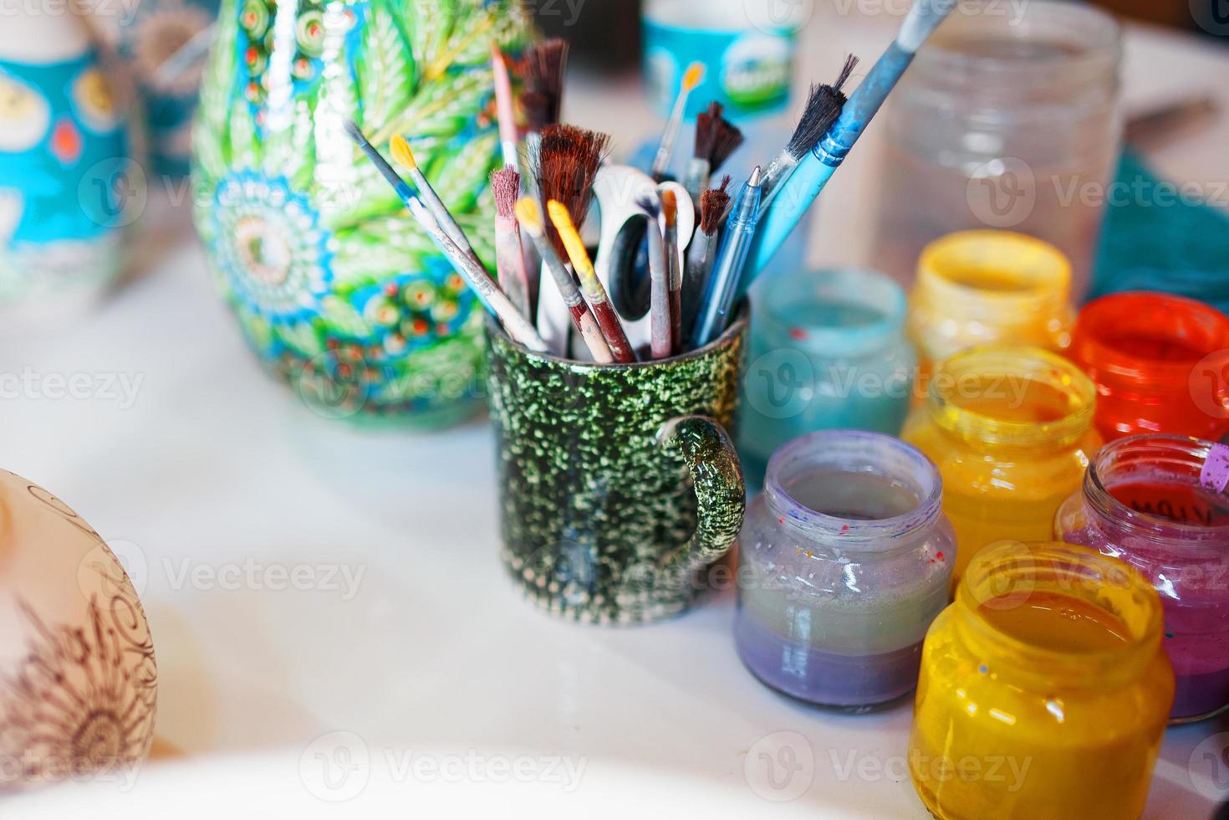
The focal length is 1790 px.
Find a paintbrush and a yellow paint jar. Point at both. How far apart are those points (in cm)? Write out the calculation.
Paintbrush: at (575, 193), depth ≈ 58.4 cm
Yellow paint jar: at (1004, 440), depth ≈ 62.2 cm
Offset across the image ≈ 16.9 cm
Depth offset = 62.2 - 58.4 = 3.8 cm
Total distance = √(offset across the image² + depth offset²) = √(16.9² + 3.8²) = 17.3 cm
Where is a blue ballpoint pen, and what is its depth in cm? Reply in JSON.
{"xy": [729, 263], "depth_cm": 60.2}
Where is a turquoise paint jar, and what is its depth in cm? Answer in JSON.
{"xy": [825, 359], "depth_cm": 69.5}
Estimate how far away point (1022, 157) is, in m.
0.809
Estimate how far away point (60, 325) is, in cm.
82.2
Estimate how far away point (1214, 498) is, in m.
0.604
